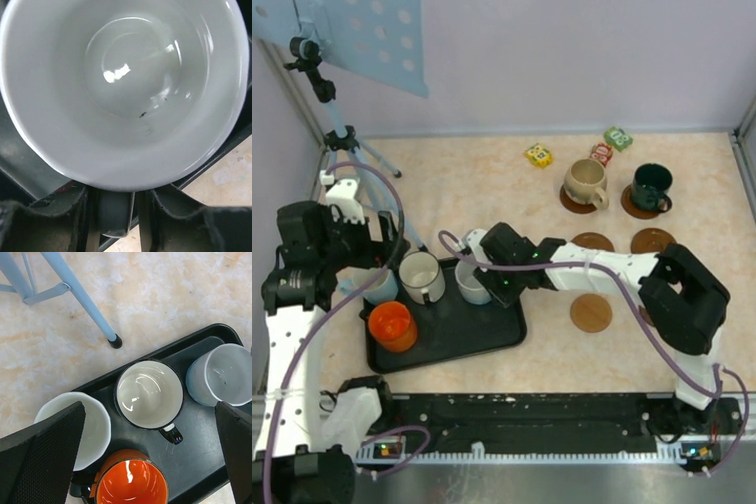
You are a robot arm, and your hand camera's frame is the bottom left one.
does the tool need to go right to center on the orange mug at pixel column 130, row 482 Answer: Nope
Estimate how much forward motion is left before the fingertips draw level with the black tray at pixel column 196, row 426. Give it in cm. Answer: 10.5cm
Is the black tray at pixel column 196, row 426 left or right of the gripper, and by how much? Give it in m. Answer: Right by 0.080m
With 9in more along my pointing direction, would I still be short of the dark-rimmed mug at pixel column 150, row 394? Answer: Nope
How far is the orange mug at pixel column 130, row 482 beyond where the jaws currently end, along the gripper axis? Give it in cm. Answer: 1.9cm
